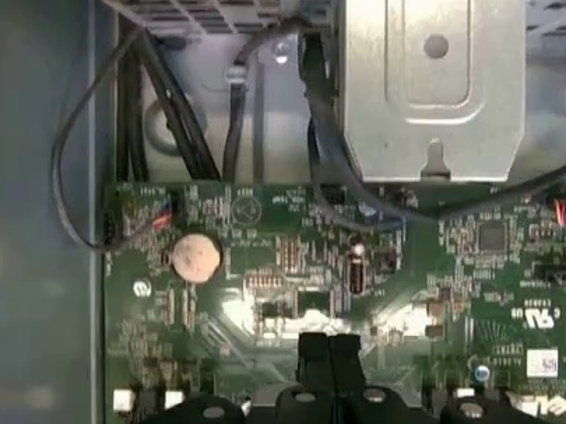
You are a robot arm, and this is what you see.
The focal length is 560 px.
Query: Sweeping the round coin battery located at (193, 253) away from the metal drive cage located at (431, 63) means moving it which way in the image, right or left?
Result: left
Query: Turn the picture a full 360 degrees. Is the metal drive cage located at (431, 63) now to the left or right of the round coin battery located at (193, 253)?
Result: right
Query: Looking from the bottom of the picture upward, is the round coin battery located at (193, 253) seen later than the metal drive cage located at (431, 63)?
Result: no
